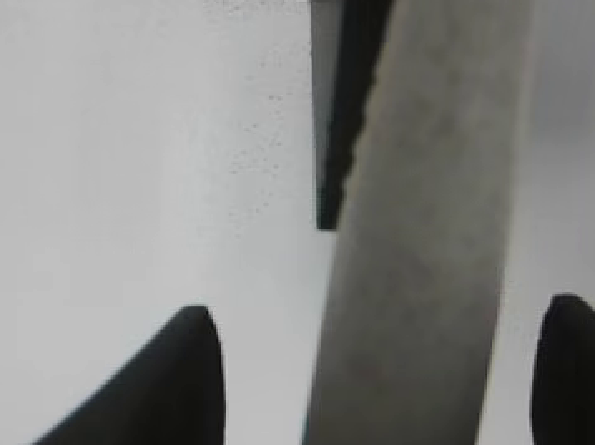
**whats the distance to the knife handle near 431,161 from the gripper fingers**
2.2 inches

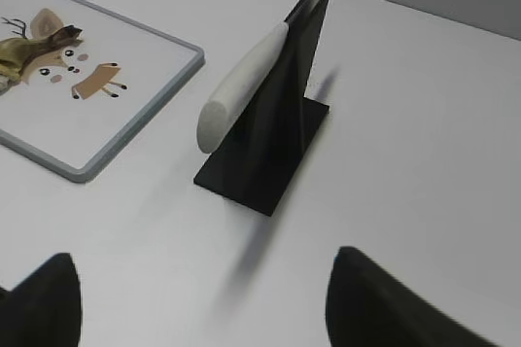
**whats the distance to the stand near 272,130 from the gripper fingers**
12.2 inches

